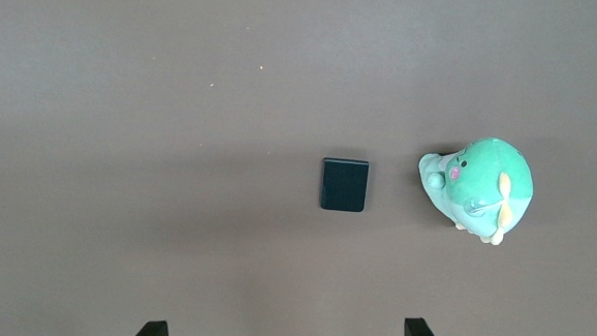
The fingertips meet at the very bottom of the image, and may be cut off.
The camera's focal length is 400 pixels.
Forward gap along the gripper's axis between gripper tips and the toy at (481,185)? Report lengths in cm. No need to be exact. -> 31 cm
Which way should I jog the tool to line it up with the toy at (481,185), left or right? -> Right
